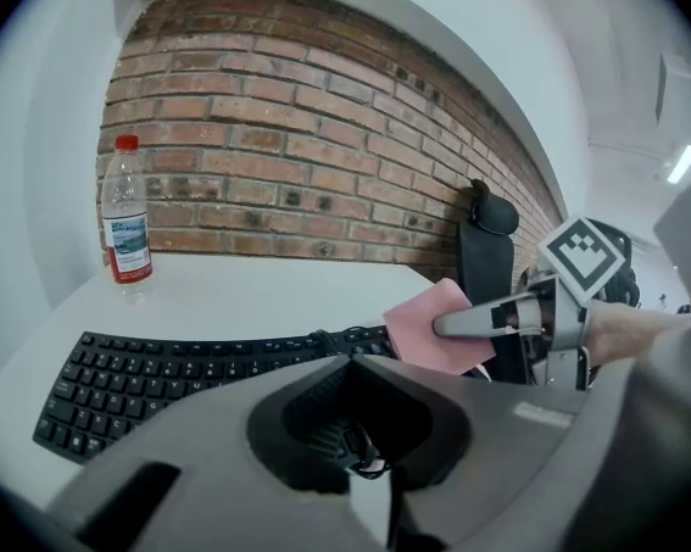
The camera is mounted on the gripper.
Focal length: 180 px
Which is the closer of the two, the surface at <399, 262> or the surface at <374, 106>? The surface at <374, 106>.
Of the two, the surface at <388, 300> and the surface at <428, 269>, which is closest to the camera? The surface at <388, 300>.
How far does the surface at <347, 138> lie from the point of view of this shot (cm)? Approx. 37.7 cm.
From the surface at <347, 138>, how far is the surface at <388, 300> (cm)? Approx. 38.7 cm.
